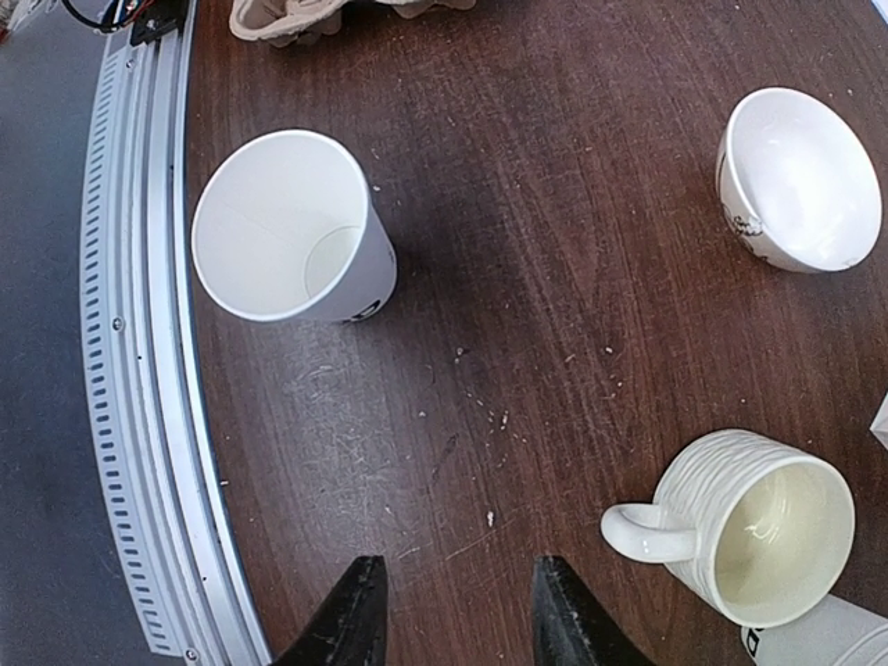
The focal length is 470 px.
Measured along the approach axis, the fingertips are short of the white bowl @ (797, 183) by 208 millimeters.
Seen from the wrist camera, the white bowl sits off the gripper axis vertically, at 77 millimeters up.
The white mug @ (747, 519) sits 243 millimeters from the camera.
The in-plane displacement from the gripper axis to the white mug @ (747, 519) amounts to 187 millimeters right and 121 millimeters down.
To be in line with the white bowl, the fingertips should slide 233 millimeters right.
